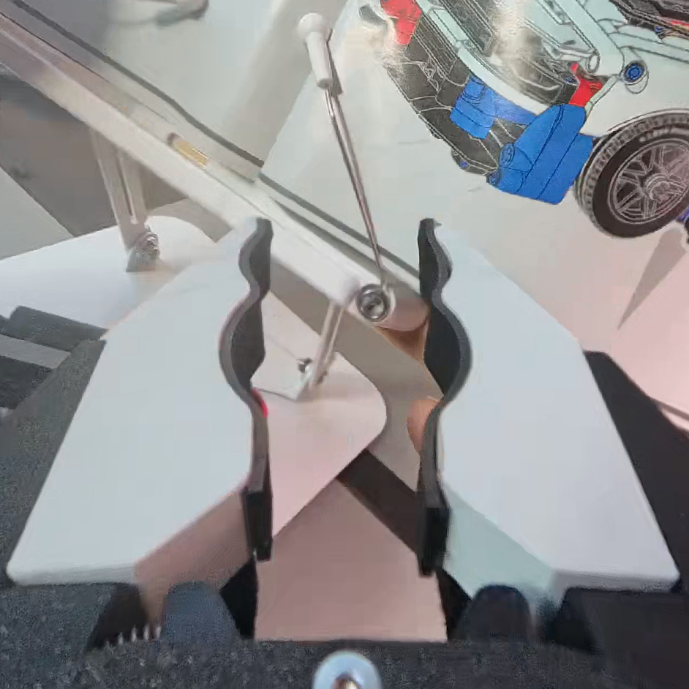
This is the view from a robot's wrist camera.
Q: Which is the more faraway one, the surface at (99, 282) or the surface at (243, 110)?
[A] the surface at (99, 282)
[B] the surface at (243, 110)
A: A
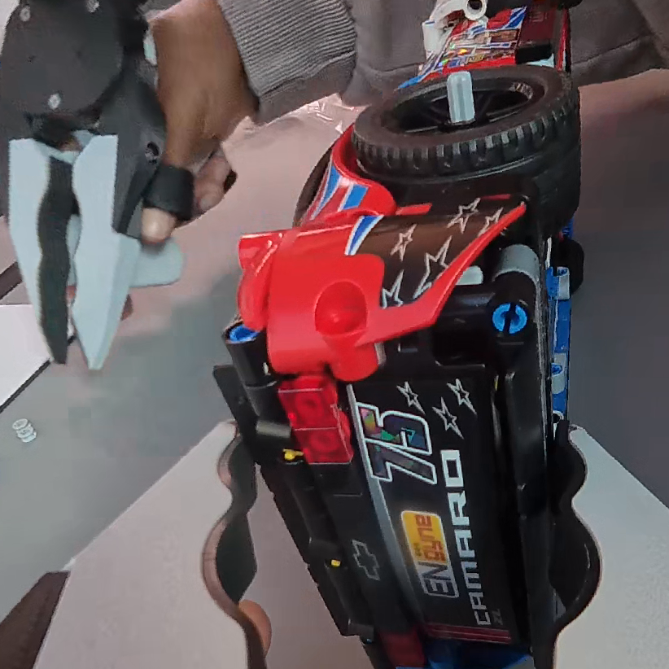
Q: Which is the more faraway one, the surface at (337, 465) or the surface at (2, 174)?
[A] the surface at (337, 465)
[B] the surface at (2, 174)
A: B
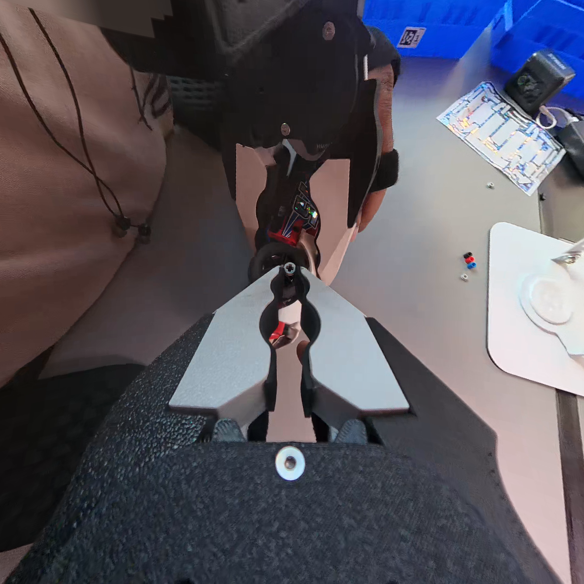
Q: Which is the more faraway one, the surface at (323, 146) or the surface at (78, 257)?
[A] the surface at (78, 257)
[B] the surface at (323, 146)
A: A
